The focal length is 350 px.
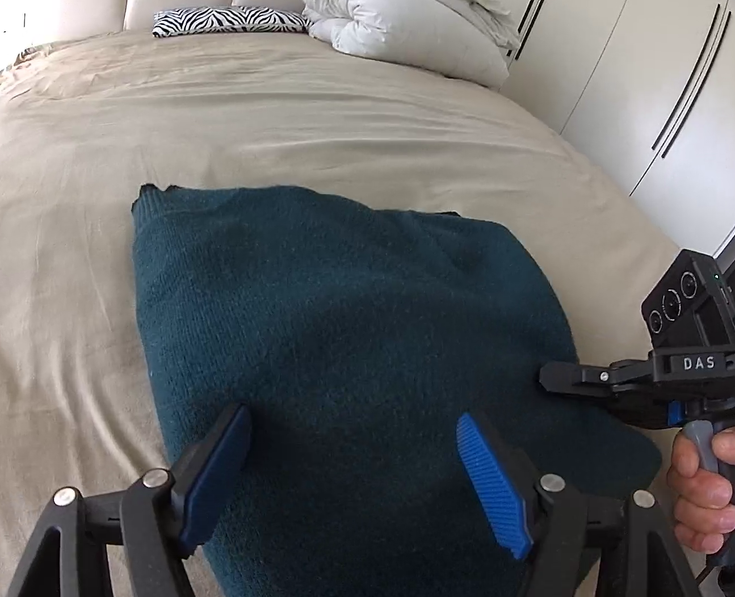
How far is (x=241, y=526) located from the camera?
91 millimetres

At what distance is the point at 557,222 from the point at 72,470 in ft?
1.642

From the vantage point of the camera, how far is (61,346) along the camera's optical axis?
0.124 m

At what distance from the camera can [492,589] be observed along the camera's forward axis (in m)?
0.098

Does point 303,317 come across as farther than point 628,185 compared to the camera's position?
No

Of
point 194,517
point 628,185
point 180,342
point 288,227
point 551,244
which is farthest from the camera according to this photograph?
point 628,185

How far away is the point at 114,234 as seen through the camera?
181 mm

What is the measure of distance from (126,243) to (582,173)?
0.820 m

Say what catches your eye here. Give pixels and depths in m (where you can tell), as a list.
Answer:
- beige bedsheet (41, 267)
- dark teal knit sweater (331, 358): 0.138 m

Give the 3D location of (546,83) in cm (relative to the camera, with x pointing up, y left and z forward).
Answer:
(113.9, -94.4, 138.7)

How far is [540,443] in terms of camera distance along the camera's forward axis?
0.486 feet

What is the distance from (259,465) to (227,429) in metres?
0.022

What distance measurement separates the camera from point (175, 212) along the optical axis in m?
0.175

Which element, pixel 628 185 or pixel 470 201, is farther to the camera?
pixel 628 185

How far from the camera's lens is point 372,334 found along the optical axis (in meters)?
0.150

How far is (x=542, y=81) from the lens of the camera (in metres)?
1.399

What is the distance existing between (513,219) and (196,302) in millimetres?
323

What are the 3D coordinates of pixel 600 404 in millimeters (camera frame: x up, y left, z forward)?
(-61, -142, 168)
